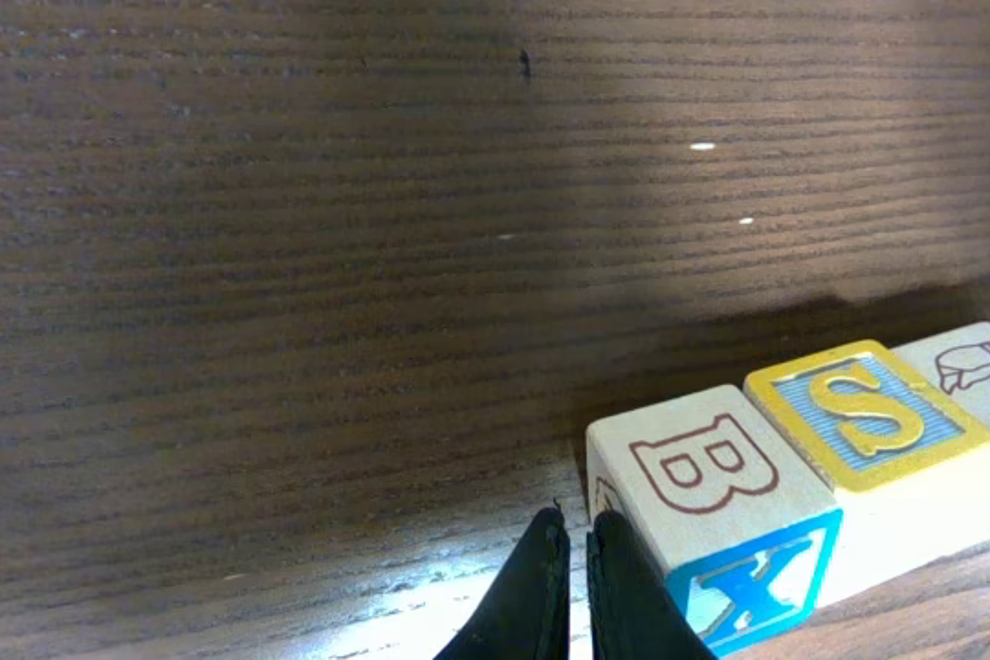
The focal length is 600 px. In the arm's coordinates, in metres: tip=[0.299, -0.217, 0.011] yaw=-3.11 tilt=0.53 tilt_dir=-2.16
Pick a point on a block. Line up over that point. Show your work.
Block: at (728, 505)
Where the gripper would land: (540, 503)
Gap right in the image ≈ 0.019 m
Gap up in the image ≈ 0.009 m
Image right, in the arm's axes = (cos(yaw), sin(yaw)) = (cos(-3.11), sin(-3.11)) = (-1.000, -0.032)
Image up, in the arm's axes = (-sin(yaw), cos(yaw)) = (0.032, -1.000)
Move = gap right · image right + gap up · image up = 0.019 · (-1.000, -0.032) + 0.009 · (0.032, -1.000) = (-0.019, -0.010) m
Goal = tip + move = (0.299, -0.217) + (-0.019, -0.010) = (0.280, -0.227) m
Distance to move = √((-0.019)² + (-0.010)²) = 0.021 m
Lined up to begin with (within 0.02 m)? 0.021 ≥ 0.02, so no
